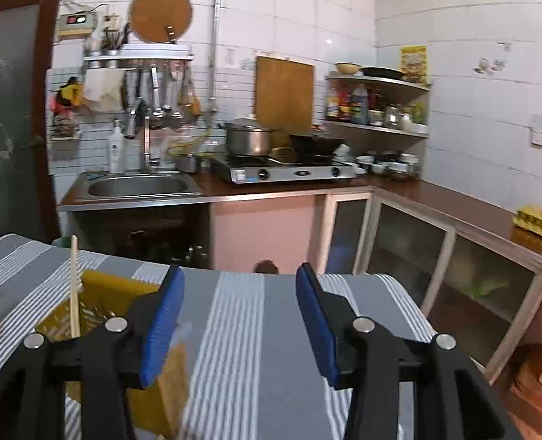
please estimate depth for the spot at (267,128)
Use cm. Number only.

132

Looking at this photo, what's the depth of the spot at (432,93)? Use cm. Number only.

160

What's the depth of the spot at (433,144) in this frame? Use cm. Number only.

169

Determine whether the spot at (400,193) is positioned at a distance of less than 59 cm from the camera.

No.

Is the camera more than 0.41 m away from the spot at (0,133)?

Yes.

